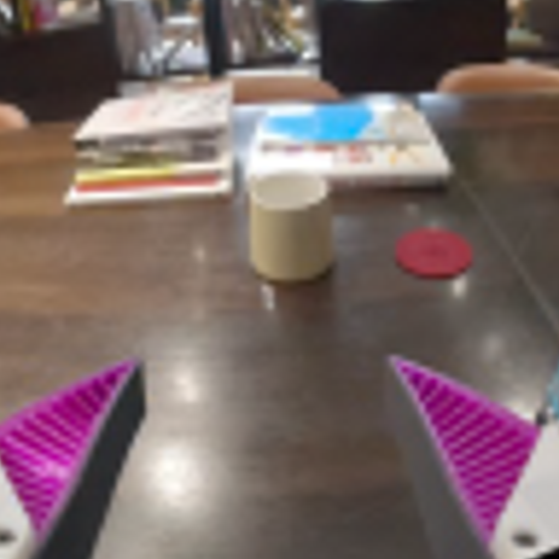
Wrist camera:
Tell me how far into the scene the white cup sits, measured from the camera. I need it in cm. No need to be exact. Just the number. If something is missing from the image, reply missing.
49
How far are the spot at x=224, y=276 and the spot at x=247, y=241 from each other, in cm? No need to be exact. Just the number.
7
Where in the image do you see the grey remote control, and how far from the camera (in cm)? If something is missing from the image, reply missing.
missing
